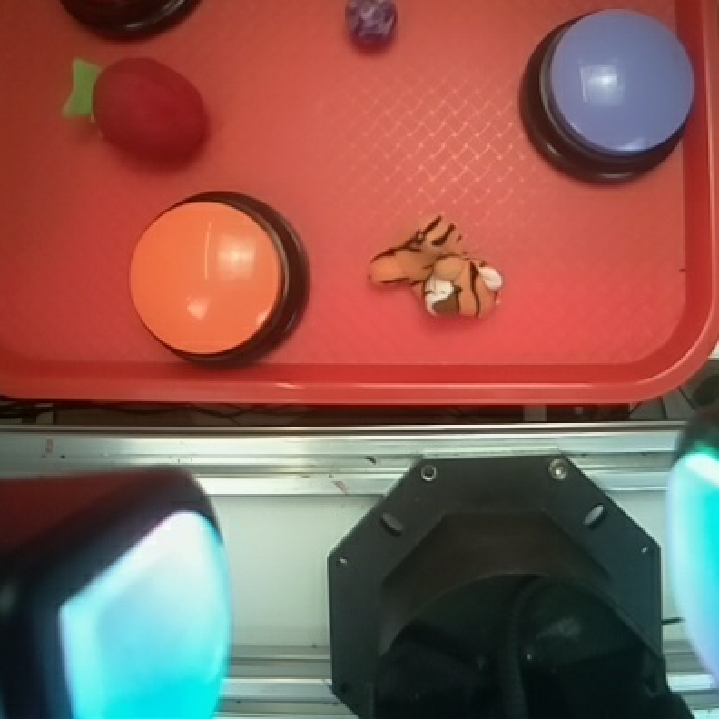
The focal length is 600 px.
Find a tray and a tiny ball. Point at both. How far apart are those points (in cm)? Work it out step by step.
Tray: pixel (705, 171), depth ≈ 30.0 cm
Tiny ball: pixel (371, 17), depth ≈ 28.7 cm
Gap across the image ≈ 18.2 cm
Depth gap = 30.0 - 28.7 = 1.3 cm
Straight-line distance = √(gap across the image² + depth gap²) = √(18.2² + 1.3²) = 18.2 cm
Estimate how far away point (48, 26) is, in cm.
30.7
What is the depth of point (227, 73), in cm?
30.9
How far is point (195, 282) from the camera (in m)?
0.272
